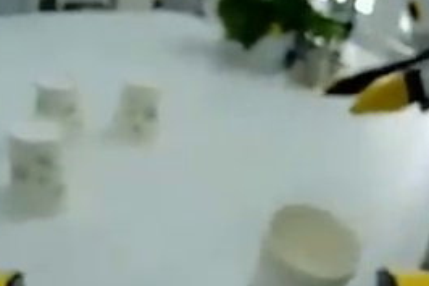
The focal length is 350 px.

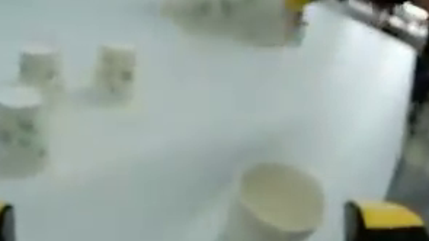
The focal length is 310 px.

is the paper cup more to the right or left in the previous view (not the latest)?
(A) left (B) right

(A) left

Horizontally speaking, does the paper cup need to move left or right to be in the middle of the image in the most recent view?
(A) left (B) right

(B) right

